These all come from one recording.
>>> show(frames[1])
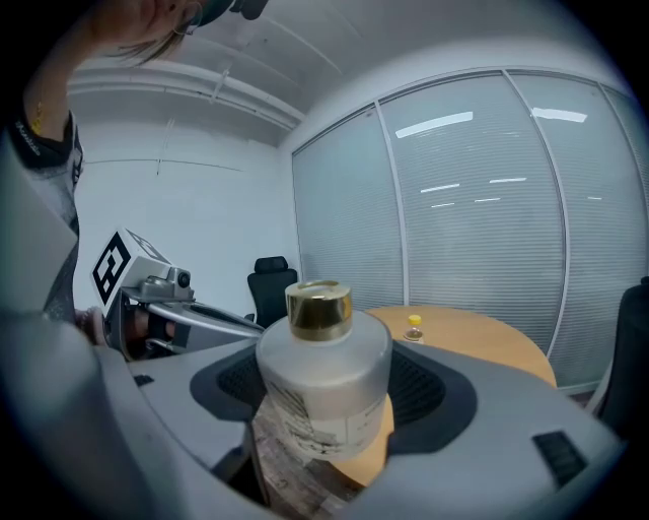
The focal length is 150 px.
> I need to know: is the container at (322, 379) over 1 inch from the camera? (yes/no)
yes
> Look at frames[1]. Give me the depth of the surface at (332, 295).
2.6 inches
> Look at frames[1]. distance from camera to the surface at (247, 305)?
57.0 inches
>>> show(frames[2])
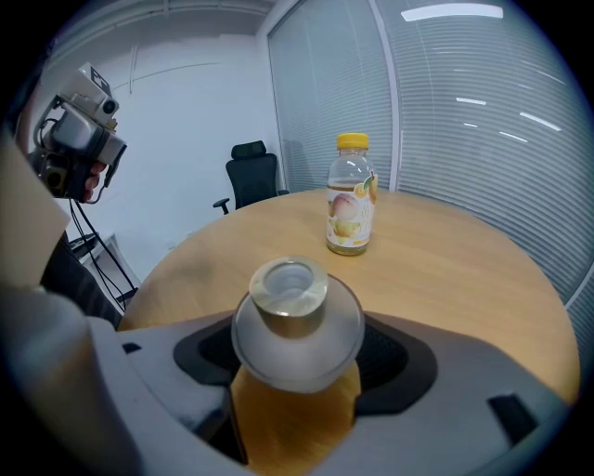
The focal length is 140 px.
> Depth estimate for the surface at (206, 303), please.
6.2 inches
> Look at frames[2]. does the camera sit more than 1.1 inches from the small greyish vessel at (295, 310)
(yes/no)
yes
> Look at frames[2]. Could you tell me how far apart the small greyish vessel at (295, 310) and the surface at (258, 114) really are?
71.1 inches
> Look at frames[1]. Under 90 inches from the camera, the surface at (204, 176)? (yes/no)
yes
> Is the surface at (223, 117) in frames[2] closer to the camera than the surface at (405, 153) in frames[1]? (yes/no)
no
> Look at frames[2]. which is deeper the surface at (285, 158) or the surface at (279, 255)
the surface at (285, 158)
